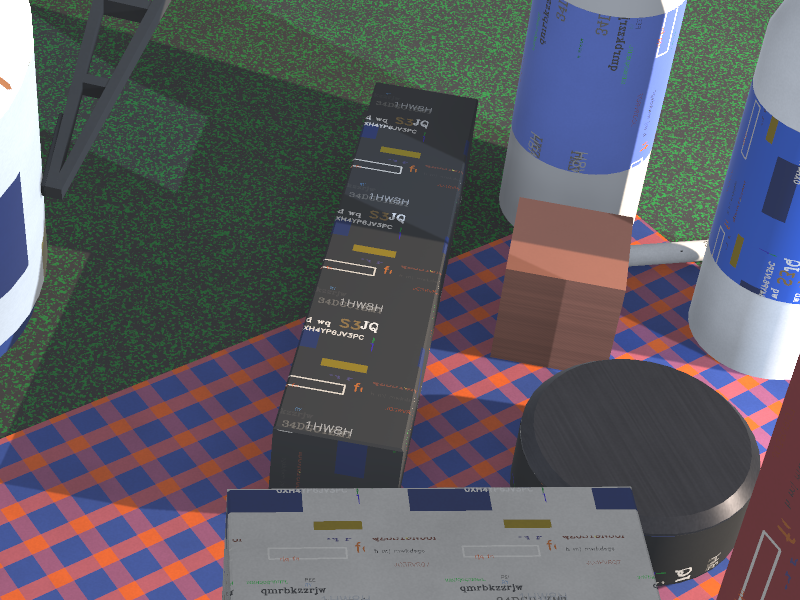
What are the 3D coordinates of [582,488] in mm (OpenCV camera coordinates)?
(57, 59, 544)

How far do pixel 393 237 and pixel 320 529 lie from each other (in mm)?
181

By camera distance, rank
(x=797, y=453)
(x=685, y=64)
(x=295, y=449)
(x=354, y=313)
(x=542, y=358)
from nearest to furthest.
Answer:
(x=797, y=453), (x=295, y=449), (x=354, y=313), (x=542, y=358), (x=685, y=64)

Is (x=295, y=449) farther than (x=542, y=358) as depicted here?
No

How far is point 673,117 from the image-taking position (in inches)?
32.50

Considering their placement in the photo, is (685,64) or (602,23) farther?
(685,64)

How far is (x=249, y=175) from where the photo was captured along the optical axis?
2.493 feet

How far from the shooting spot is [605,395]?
624 millimetres

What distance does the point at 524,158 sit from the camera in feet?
2.38

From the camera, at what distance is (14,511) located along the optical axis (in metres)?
0.60

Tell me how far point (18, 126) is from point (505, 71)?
51.3 cm

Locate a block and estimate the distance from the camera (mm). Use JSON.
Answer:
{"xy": [562, 285], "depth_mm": 656}

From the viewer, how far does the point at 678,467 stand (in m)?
0.60

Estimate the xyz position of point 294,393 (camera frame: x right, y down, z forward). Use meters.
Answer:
(-0.037, 0.032, 0.605)

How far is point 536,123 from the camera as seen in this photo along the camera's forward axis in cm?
71.1

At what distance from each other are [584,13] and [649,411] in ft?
0.52

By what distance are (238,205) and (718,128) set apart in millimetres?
236

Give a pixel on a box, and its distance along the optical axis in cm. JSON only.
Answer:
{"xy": [376, 297], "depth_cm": 64.7}

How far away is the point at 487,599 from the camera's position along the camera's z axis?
1.664 feet
